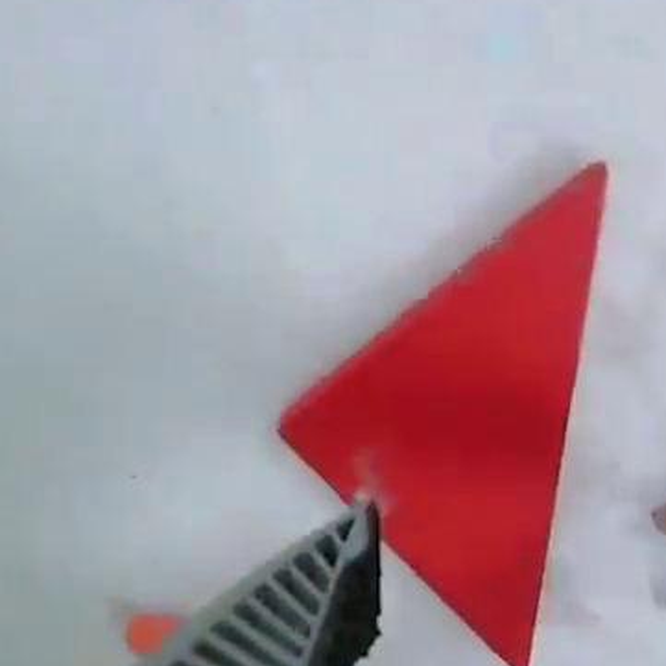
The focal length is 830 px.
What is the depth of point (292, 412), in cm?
14.7
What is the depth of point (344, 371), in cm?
14.4
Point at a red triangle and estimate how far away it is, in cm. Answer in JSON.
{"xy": [441, 419], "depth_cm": 14.7}
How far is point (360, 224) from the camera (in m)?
0.134
